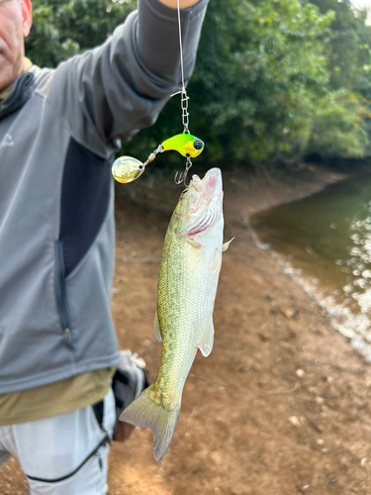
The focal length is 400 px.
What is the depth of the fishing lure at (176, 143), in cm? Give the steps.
Endpoints: (112, 175), (201, 140)
Actual size ≈ 9.4 cm
Size in the image = √((201 − 112)² + (175 − 140)²) = 96 px
Distance from the camera = focal length × actual size / size in the image = 400 × 9.4 / 96 = 39.2 cm
